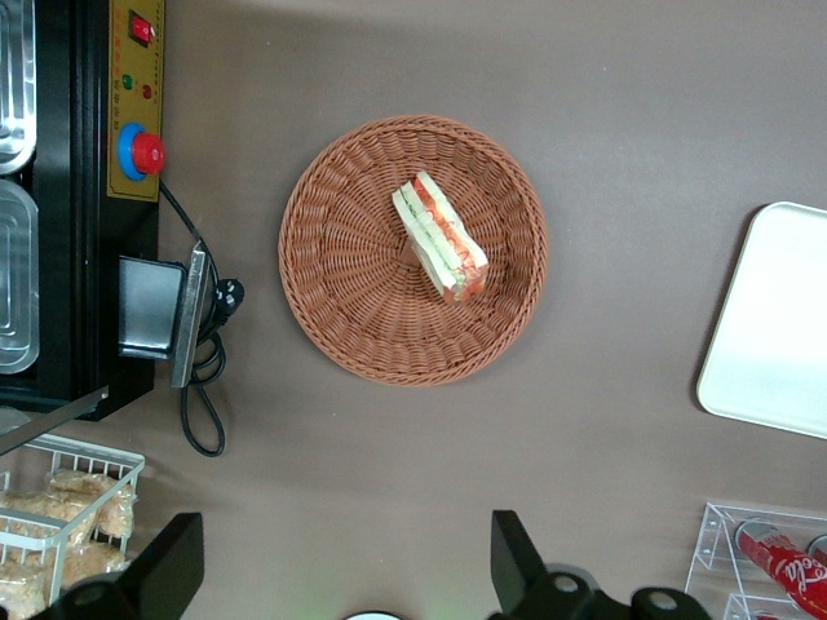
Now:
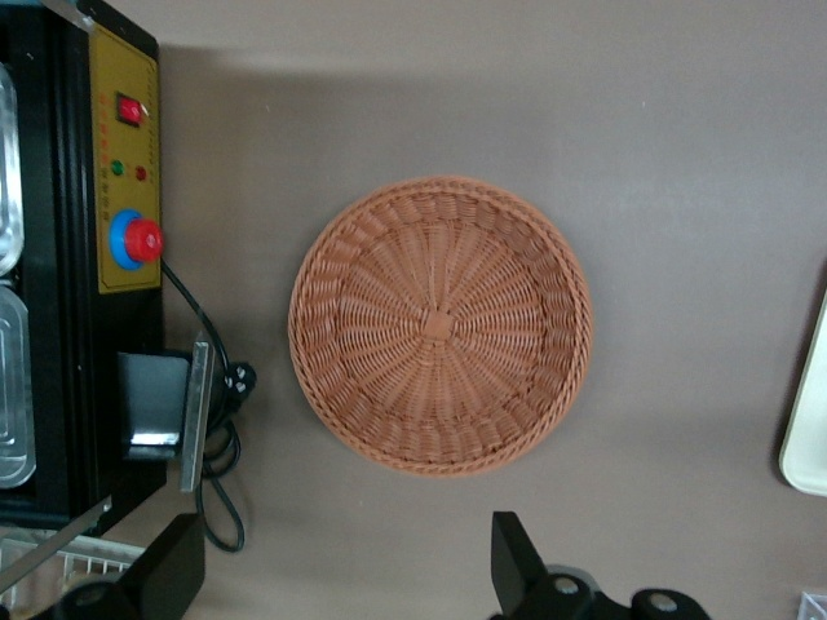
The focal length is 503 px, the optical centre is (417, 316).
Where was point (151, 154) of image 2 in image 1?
[156, 75]
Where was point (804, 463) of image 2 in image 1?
[717, 391]
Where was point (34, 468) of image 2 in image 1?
[36, 356]
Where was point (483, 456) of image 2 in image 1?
[447, 369]
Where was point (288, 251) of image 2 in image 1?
[281, 178]
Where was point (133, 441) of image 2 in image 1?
[129, 341]
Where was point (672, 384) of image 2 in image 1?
[613, 318]
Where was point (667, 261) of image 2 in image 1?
[615, 210]
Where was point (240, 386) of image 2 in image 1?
[230, 299]
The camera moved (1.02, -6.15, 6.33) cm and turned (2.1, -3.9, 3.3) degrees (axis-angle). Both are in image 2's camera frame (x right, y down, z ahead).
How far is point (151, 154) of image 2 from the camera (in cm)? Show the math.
Match in image 1: (156, 75)
Lens distortion: small
With the camera's turn undone = (156, 75) rotated by (-2.1, 3.9, -3.3) degrees = (190, 118)
Parallax in x = 190 - 151 = 39 px
Pixels from centre = 190 - 417 = -227 px
Depth = (focal length * move right - pixels from centre * move ahead) / parallax = (503 * 1.02 - (-227) * 6.33) / 39 = (513.06 - (-1436.91)) / 39 = 1949.97 / 39 = 50.0 cm
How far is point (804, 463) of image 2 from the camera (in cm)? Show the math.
Match in image 1: (717, 391)
Lens distortion: small
With the camera's turn undone = (717, 391) rotated by (-2.1, 3.9, -3.3) degrees = (772, 394)
Parallax in y = 394 - 463 = -69 px
Pixels from centre = 394 - 316 = 78 px
Depth = (focal length * move down - pixels from centre * move ahead) / parallax = (503 * (-6.15) - 78 * 6.33) / (-69) = (-3093.45 - 493.74) / (-69) = -3587.19 / (-69) = 52.0 cm
